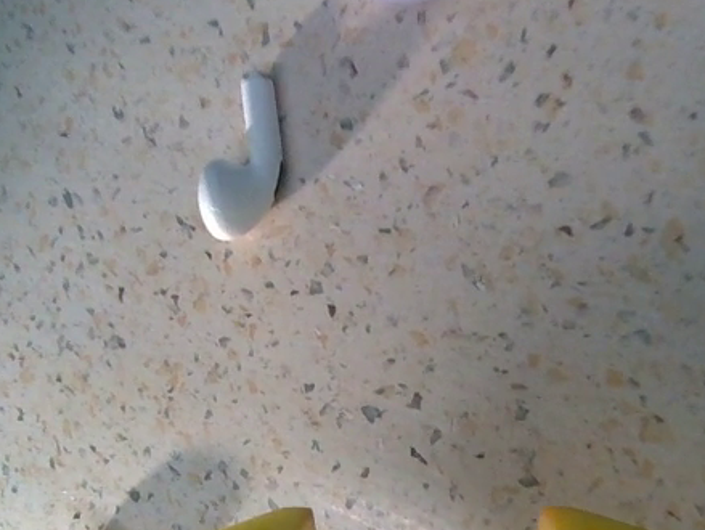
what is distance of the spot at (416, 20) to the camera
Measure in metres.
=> 0.114 metres.
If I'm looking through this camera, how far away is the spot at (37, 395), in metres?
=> 0.172 metres.
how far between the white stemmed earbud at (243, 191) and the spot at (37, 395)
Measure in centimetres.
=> 9.2 centimetres.
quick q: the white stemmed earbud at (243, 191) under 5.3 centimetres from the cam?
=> No.
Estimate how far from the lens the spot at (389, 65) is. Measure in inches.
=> 4.6 inches.
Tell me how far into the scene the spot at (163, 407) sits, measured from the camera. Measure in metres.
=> 0.147 metres.
